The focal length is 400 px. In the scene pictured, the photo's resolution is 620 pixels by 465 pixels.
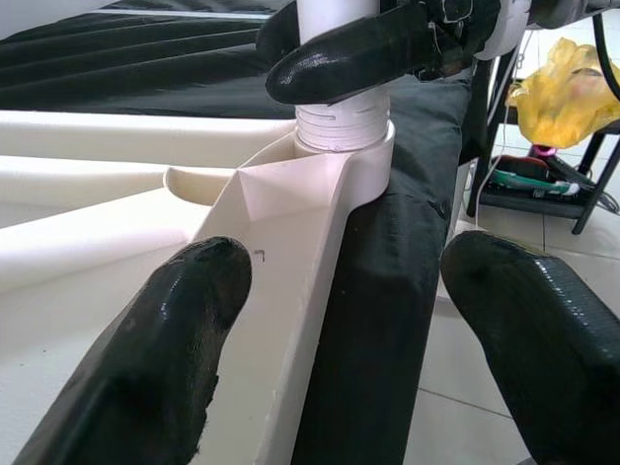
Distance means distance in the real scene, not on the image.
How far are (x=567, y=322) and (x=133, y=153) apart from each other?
0.233m

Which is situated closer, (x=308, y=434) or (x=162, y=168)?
(x=308, y=434)

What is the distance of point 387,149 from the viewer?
0.213m

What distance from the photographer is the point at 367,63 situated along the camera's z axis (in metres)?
0.156

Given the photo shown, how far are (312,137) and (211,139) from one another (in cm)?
6.7

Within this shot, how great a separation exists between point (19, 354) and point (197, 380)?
0.127m

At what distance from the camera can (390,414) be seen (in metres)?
0.149

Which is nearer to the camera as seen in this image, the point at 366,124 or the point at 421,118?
the point at 366,124

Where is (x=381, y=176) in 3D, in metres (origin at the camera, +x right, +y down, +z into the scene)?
(0.041, -0.032, 0.225)

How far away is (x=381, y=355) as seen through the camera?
16.6 cm

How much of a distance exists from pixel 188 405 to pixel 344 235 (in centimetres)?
16.4

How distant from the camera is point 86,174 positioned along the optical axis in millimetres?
205

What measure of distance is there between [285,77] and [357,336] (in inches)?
4.54

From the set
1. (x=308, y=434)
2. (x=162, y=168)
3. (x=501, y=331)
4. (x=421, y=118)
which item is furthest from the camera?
(x=421, y=118)

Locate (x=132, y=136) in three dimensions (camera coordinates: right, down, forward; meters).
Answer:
(-0.104, -0.056, 0.233)

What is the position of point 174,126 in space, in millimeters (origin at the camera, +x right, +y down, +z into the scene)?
(-79, -61, 230)

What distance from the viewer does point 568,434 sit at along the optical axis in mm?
61

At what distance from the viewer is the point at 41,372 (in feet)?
0.485

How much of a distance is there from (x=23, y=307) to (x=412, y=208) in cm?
20.2

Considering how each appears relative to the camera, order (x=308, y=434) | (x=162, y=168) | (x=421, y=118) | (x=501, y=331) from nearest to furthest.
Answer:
(x=501, y=331), (x=308, y=434), (x=162, y=168), (x=421, y=118)

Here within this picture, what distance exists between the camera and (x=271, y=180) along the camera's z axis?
198mm

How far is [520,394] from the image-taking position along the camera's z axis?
0.234 feet

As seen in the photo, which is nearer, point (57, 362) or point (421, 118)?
point (57, 362)
